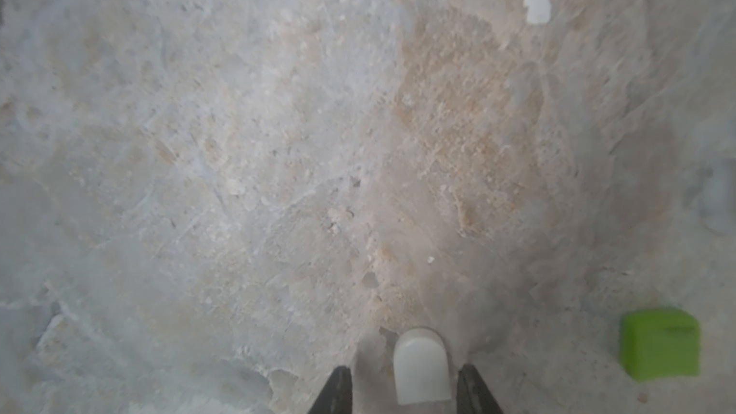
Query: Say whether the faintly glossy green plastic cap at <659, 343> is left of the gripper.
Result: No.
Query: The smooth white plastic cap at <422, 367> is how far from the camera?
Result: Approximately 102 mm.
